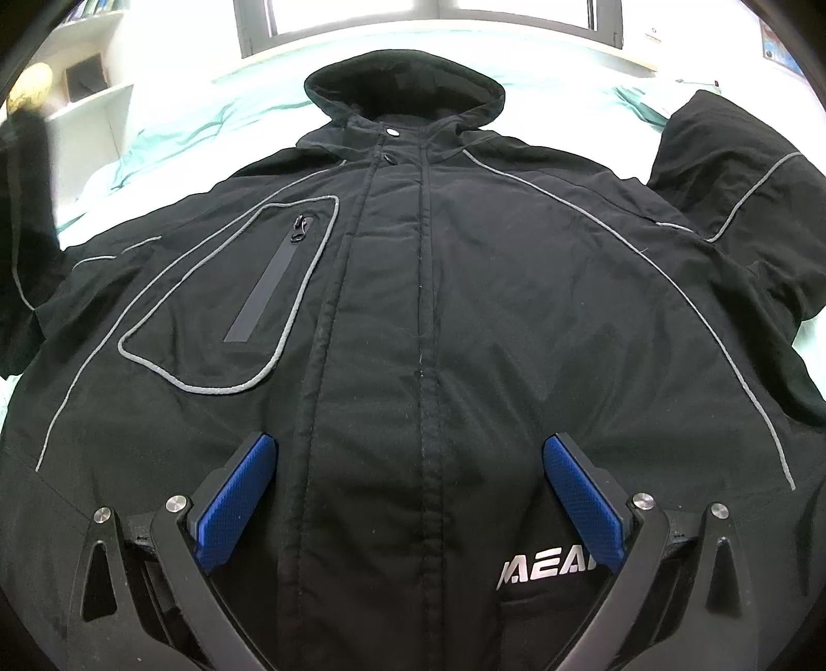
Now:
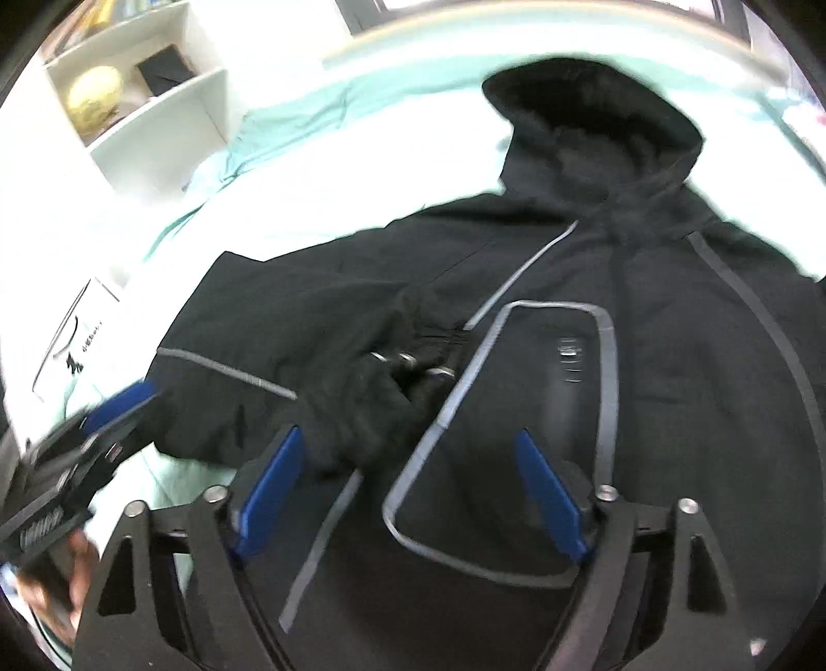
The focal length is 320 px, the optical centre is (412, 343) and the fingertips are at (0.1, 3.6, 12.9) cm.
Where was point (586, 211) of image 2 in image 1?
[361, 149]
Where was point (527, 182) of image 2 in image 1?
[315, 140]
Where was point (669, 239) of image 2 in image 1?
[443, 157]
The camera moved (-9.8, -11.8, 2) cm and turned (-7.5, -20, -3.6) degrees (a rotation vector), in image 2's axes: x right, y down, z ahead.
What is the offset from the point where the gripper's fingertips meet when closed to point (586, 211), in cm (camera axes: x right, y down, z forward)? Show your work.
Match in image 1: (361, 149)
Lens distortion: too large to triangulate
Estimated depth ≈ 22.8 cm
Right of the camera ≈ 14.9 cm
Down from the camera ≈ -11.3 cm
From the fingertips = (right, down, depth) − fingertips = (14.9, -11.3, 22.8) − (0.1, 3.6, 12.9) = (14.8, -14.9, 9.9) cm
Between the fingers? no
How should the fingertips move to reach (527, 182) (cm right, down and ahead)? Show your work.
Match in image 1: (315, 140)
Lens distortion: too large to triangulate
Estimated depth ≈ 26.0 cm
Right of the camera ≈ 10.8 cm
Down from the camera ≈ -15.2 cm
From the fingertips = (right, down, depth) − fingertips = (10.8, -15.2, 26.0) − (0.1, 3.6, 12.9) = (10.7, -18.8, 13.1) cm
Between the fingers? no
